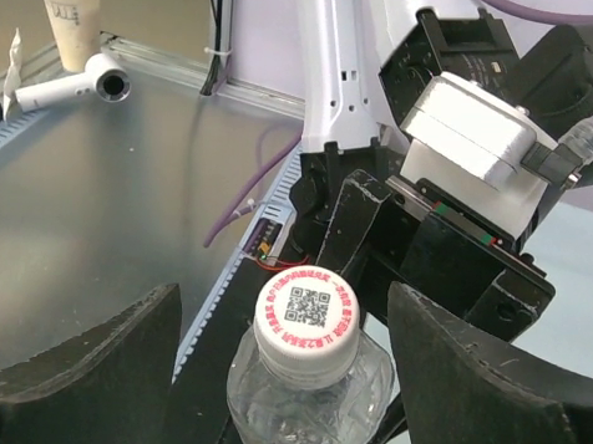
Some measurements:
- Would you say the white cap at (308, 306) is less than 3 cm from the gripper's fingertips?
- Yes
